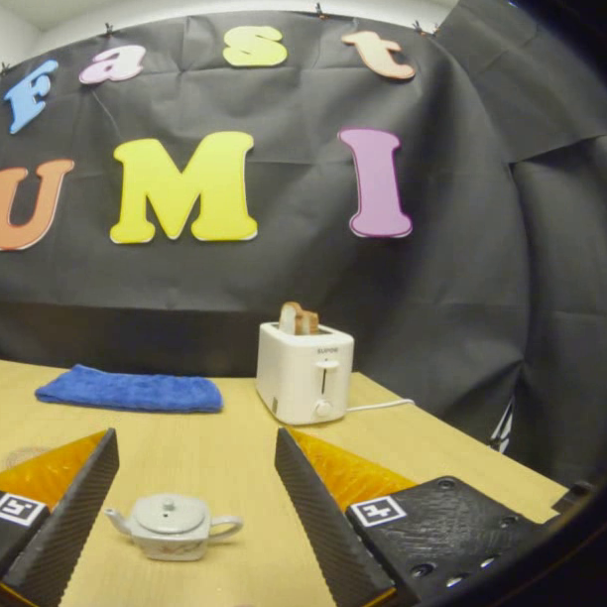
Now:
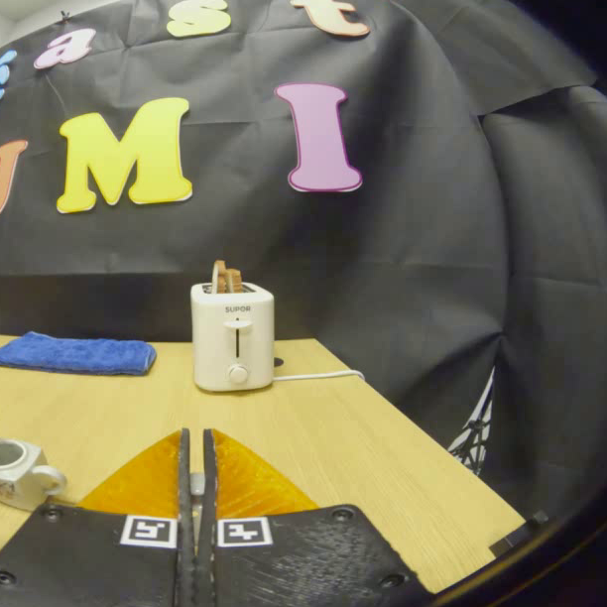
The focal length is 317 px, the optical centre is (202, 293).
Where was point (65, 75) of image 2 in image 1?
[116, 94]
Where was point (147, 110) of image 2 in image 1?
[210, 142]
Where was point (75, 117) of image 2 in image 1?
[131, 141]
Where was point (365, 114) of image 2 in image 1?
[413, 161]
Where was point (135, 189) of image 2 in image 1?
[198, 225]
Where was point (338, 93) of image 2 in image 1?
[394, 140]
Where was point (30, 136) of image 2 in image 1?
[77, 156]
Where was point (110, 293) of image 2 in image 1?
[169, 328]
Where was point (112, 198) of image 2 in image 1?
[173, 232]
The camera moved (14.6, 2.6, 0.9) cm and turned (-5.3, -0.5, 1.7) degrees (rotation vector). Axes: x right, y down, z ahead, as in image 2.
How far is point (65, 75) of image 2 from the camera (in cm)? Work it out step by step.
Match in image 1: (116, 94)
Lens distortion: too large to triangulate
Depth ≈ 69.0 cm
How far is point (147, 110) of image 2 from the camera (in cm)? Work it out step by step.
Match in image 1: (210, 142)
Lens distortion: too large to triangulate
Depth ≈ 66.3 cm
